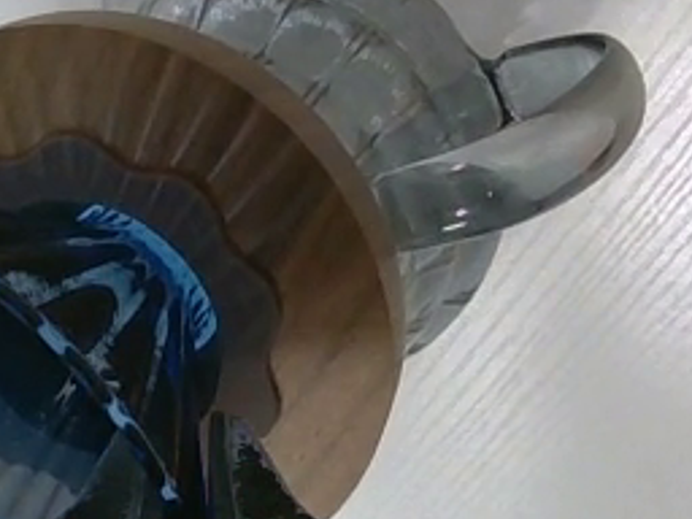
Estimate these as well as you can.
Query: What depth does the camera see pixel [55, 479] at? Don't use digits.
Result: one hundred seventy-six millimetres
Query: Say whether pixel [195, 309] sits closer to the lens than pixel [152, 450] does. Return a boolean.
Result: false
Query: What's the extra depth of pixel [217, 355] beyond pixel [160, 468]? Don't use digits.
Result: forty-seven millimetres
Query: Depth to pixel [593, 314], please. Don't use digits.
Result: two hundred sixty-five millimetres
